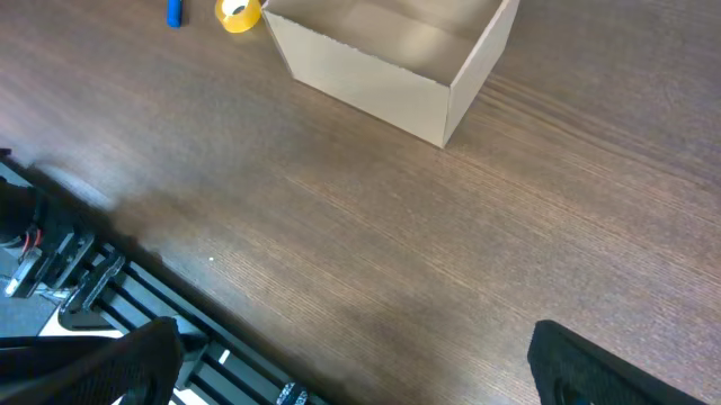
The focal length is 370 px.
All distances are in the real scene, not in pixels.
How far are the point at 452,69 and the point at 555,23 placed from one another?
0.400 feet

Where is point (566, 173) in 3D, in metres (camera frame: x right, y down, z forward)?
(0.197, -0.026, 0.342)

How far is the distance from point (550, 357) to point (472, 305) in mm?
249

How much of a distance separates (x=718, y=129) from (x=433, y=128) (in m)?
0.259

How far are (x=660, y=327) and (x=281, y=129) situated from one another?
39.5 cm

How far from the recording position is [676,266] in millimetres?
304

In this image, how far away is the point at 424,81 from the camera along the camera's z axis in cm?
28.2

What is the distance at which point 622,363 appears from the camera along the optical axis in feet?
0.225

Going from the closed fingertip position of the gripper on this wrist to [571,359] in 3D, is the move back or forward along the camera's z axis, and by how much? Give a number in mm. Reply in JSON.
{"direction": "back", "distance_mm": 18}

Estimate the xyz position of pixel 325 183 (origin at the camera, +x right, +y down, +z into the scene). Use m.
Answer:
(-0.033, -0.018, 0.381)

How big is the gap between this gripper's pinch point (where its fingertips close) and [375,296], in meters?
0.250

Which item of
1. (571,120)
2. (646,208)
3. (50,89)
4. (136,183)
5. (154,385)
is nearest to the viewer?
(154,385)

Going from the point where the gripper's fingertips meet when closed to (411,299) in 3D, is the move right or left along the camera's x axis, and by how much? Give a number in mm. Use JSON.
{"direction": "right", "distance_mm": 50}

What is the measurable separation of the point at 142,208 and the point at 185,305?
13.3 centimetres

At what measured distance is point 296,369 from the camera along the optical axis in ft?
1.087

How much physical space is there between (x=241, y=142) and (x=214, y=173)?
0.046 metres

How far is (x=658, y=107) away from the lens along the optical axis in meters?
0.346

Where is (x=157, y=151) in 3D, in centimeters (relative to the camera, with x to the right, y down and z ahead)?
(-23.6, -5.9, 42.9)

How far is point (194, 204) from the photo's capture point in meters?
0.400

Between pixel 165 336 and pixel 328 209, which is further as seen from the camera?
pixel 328 209

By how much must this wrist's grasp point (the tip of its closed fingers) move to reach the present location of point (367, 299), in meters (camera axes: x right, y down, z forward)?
(0.010, 0.057, 0.244)

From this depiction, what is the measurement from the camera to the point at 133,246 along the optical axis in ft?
1.303

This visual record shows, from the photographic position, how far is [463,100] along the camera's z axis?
1.098 feet

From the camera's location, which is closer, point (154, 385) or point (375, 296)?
point (154, 385)

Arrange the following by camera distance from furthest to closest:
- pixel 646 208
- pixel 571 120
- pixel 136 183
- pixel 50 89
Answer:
pixel 50 89, pixel 136 183, pixel 571 120, pixel 646 208

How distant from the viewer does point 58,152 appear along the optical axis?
455 millimetres

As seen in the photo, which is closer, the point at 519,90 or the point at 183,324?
the point at 183,324
